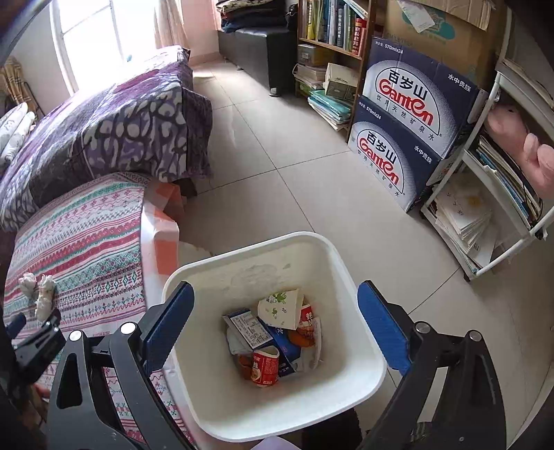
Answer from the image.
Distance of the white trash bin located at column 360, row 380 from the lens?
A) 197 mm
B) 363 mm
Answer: A
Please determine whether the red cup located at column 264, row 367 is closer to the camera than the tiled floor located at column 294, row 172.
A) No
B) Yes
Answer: B
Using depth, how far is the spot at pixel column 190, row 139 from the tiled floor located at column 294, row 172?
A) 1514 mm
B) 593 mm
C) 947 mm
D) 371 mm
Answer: D
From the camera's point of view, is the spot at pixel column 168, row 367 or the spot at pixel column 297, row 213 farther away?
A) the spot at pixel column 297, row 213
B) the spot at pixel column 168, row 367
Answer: A
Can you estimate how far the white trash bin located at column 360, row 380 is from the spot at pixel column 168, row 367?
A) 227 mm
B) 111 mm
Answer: A
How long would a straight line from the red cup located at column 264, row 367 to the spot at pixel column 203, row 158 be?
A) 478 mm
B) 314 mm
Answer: A
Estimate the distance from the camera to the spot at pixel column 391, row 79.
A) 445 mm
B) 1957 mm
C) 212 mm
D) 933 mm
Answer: A
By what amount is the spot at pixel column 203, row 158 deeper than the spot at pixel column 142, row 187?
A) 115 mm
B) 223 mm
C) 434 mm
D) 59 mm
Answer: A
